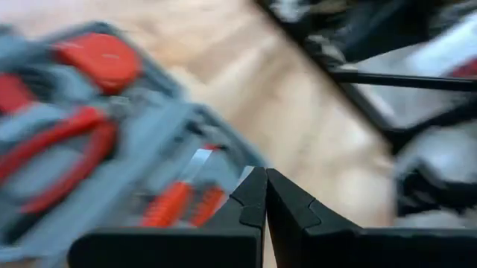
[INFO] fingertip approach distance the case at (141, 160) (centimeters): 10.1
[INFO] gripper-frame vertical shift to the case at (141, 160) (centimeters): 4.0 down
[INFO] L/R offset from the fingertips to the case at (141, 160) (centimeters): 10.0 to the left
